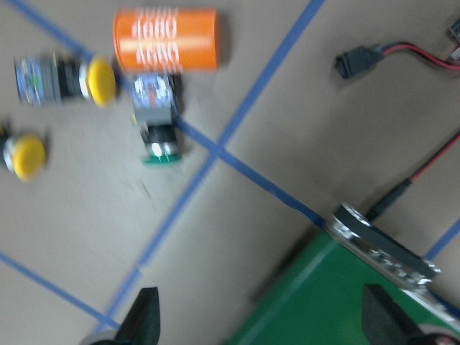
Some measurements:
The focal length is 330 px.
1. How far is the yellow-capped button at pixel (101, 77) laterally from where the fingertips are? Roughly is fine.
left: 13 centimeters
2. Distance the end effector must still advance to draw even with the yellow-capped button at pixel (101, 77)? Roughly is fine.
14 centimeters
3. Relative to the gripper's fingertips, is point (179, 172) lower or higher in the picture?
higher
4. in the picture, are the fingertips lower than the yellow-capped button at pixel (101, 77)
yes
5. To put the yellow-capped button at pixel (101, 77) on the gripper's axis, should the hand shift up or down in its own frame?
up
